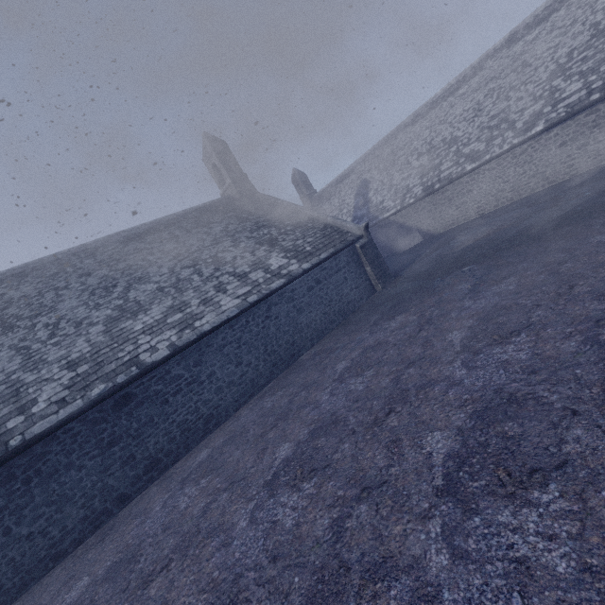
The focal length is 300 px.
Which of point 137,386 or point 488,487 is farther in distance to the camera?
point 137,386

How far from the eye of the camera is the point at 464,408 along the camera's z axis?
4816 mm

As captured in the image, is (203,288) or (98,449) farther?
(203,288)

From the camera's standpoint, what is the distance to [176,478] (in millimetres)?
8039

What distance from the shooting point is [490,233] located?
14094mm

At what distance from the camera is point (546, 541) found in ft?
9.09

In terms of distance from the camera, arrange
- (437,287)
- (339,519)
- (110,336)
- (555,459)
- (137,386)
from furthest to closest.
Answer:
1. (437,287)
2. (110,336)
3. (137,386)
4. (339,519)
5. (555,459)

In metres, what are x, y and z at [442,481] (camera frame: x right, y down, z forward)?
(1.79, 2.29, 3.87)

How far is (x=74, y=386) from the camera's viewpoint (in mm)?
8398

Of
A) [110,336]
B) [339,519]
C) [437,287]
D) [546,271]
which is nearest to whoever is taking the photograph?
[339,519]

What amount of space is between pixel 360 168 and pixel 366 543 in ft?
100

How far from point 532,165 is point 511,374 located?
17.1 metres

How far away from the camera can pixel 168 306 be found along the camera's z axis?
432 inches

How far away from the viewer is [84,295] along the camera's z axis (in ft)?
37.5

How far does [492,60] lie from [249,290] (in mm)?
22838

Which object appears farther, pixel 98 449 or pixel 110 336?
pixel 110 336

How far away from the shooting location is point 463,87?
21375mm

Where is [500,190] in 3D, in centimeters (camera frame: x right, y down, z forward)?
(1178, -667, 1800)

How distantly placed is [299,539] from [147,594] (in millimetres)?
2804

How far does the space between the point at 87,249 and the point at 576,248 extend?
18400mm

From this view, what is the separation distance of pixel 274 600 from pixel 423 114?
96.1ft

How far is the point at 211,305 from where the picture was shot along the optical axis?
436 inches

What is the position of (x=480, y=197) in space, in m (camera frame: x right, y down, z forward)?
(11.11, -6.57, 18.86)
